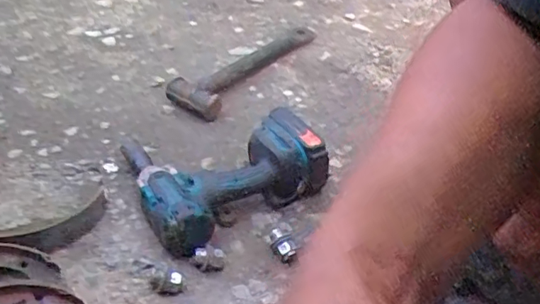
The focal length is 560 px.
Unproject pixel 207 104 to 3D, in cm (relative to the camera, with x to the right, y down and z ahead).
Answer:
(-9.7, -7.3, 86.8)

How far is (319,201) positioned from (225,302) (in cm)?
18.9

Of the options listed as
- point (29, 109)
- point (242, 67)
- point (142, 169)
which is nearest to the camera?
point (142, 169)

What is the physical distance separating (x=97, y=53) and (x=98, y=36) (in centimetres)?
6.9

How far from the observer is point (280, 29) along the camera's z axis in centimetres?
111.1

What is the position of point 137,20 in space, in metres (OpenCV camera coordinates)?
(-0.262, -0.260, 1.105)

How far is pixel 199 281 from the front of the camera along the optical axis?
0.62 meters

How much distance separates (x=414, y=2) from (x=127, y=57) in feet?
2.36

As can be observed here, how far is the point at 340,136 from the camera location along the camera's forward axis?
2.803 feet

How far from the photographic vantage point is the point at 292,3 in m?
1.21

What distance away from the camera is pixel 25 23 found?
1044 mm

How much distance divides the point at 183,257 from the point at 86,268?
10.6 cm

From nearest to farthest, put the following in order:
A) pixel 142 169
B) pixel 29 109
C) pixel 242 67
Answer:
pixel 142 169
pixel 29 109
pixel 242 67

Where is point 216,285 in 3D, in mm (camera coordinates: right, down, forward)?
(-59, 147, 619)

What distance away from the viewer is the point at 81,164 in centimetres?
75.6

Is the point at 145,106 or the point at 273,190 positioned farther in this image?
the point at 145,106

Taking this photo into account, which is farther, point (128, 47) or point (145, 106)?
point (128, 47)

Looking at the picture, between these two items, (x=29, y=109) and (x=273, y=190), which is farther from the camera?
(x=29, y=109)

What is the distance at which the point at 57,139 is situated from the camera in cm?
80.1

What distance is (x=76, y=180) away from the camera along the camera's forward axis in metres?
0.73

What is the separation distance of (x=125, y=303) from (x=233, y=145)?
32.3 cm

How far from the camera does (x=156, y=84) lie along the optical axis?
3.034ft

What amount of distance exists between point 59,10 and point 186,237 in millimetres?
622
